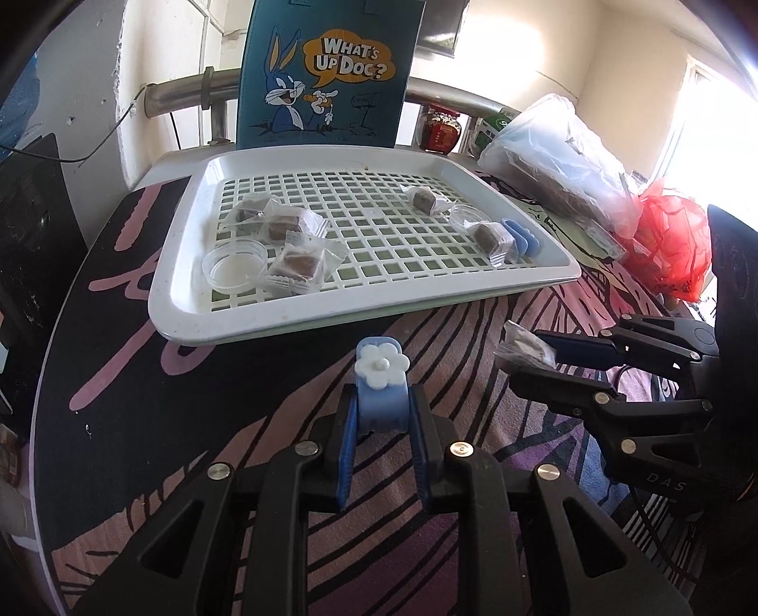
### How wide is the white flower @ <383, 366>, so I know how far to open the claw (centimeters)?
2.2

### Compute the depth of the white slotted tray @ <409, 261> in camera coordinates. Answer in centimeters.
20.3

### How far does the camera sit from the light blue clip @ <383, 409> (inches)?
4.3

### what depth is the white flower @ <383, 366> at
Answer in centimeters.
11.7

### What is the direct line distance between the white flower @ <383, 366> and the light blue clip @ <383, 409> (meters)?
0.018

